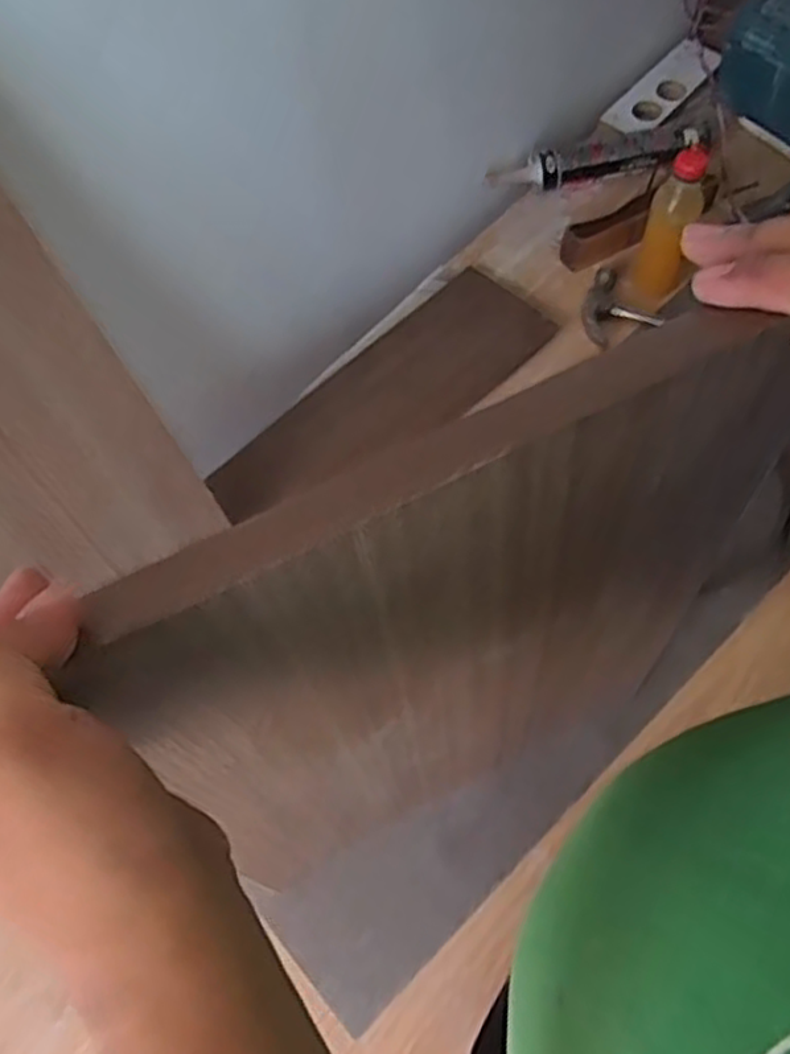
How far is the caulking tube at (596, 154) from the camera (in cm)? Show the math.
Edges: (486, 180), (707, 138)
True size ≈ 27.4 cm
Apparent size = √((707 − 486)² + (180 − 138)²) = 225 px
Focal length ≈ 850 px
Distance = focal length × true size ÷ apparent size = 850 × 27.4 ÷ 225 = 103.5 cm
